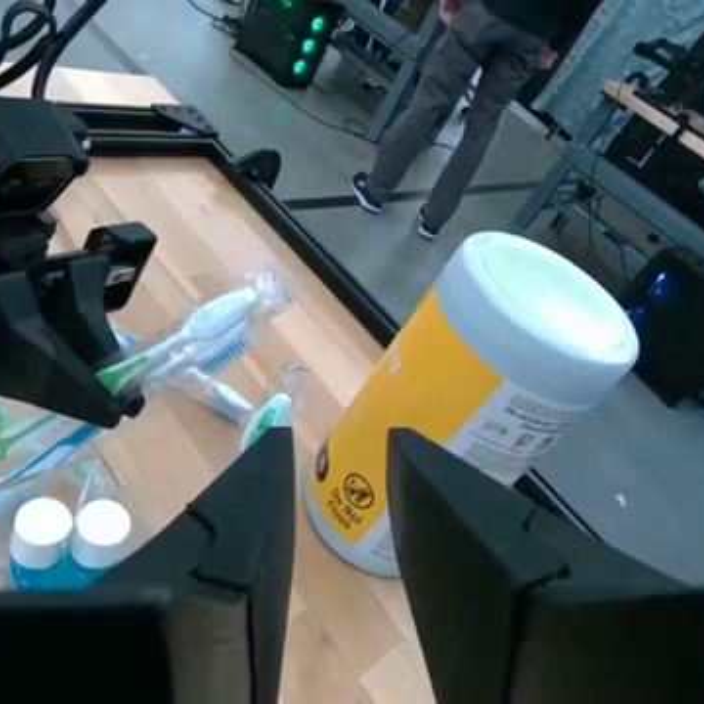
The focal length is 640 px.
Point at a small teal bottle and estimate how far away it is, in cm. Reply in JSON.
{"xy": [42, 570], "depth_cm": 26.5}
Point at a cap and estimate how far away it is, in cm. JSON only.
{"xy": [42, 521], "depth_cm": 26.0}
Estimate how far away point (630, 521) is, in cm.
206.6
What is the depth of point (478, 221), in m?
3.329
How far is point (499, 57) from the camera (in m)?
2.421
